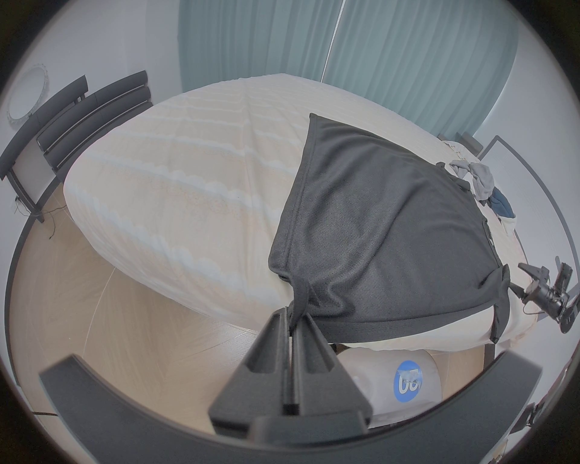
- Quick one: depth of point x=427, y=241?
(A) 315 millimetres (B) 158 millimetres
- B
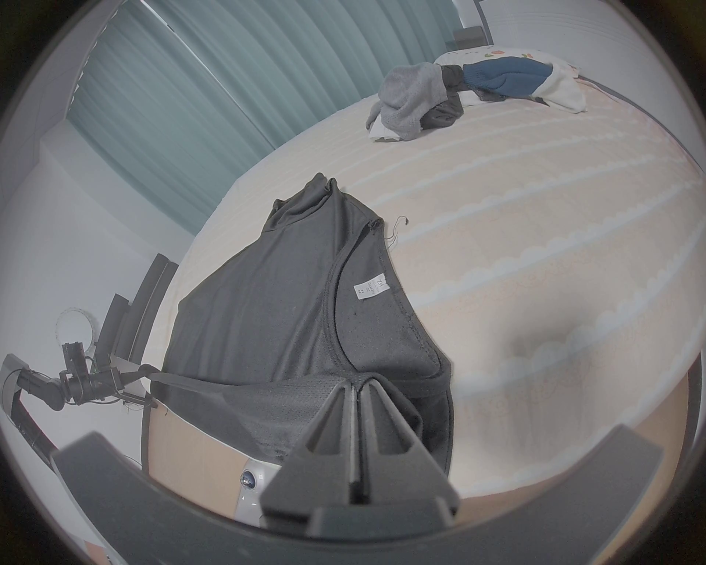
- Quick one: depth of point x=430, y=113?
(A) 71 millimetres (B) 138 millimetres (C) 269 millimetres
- C
